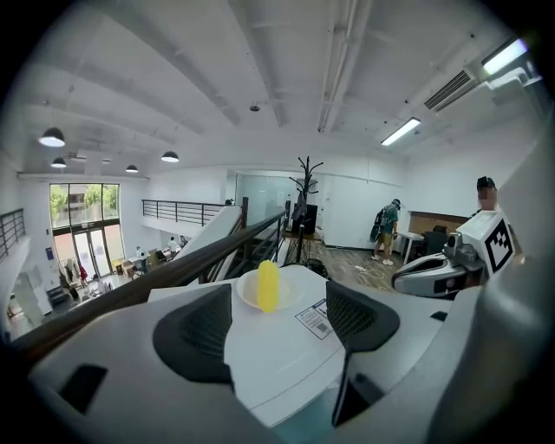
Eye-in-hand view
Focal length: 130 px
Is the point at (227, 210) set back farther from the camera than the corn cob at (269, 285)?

yes

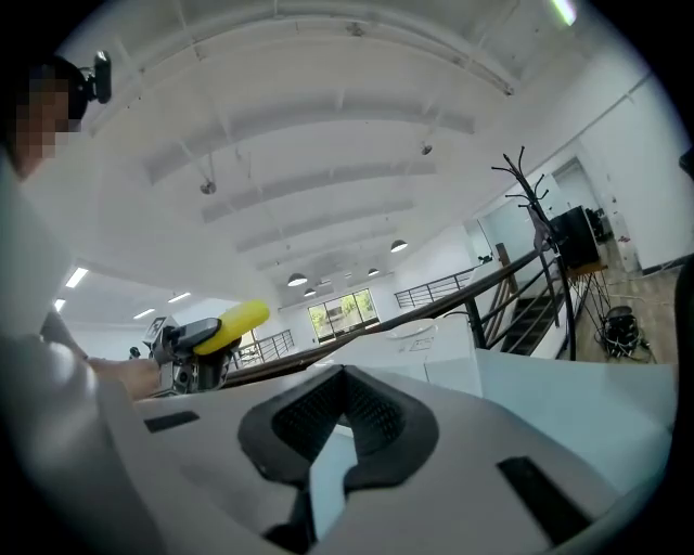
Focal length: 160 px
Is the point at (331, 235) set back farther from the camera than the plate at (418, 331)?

yes

